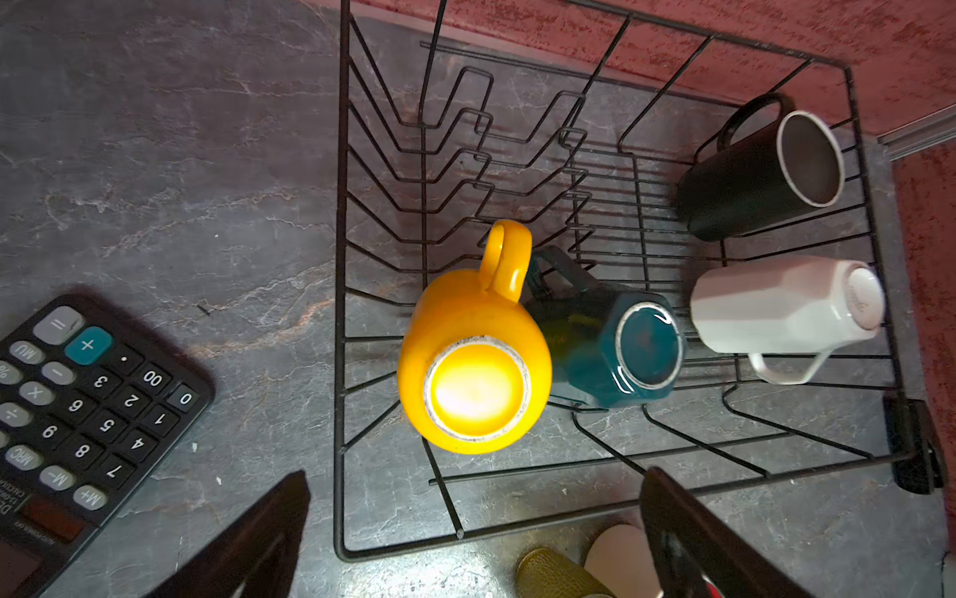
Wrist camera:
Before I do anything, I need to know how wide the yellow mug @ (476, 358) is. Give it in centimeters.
6.9 cm
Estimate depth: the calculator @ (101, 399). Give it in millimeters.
Roughly 223 mm.
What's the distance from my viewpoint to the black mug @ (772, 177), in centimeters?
27.5 cm, roughly.
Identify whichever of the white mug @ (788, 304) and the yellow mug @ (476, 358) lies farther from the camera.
The white mug is farther.
